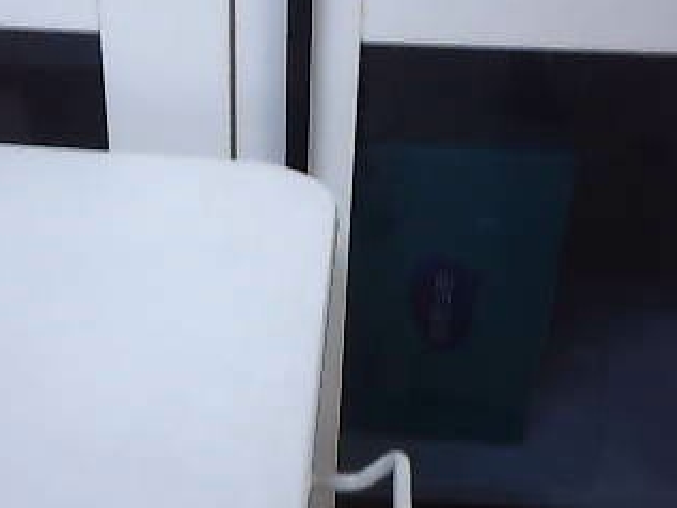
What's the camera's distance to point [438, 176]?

563 millimeters.

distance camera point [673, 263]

590 millimeters.

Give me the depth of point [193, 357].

347 millimeters.

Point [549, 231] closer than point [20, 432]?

No.

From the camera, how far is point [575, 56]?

526 millimeters.

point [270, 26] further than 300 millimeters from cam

Yes.

